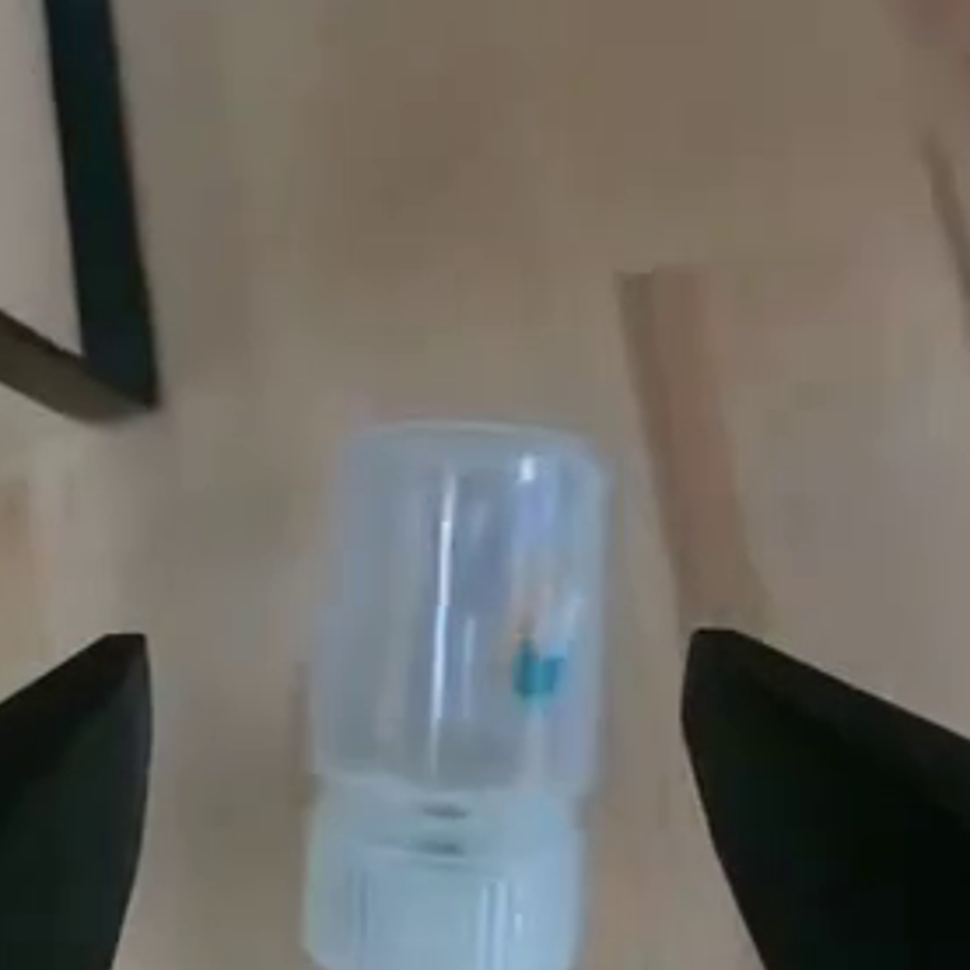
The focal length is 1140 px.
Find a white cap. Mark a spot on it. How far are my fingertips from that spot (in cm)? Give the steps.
Where the fingertips would meet: at (444, 691), depth ≈ 10.9 cm
White cap: at (439, 901), depth ≈ 13.7 cm
Forward = object depth − fingertip depth = 13.7 − 10.9 = 2.8 cm
Right of the fingertips ≈ 0.2 cm
Down from the fingertips ≈ 3.0 cm
Total distance = √(forward² + right² + down²) = √(2.8² + 0.2² + 3.0²) = 4.1 cm
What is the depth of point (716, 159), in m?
0.153
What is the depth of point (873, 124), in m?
0.150
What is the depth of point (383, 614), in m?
0.146
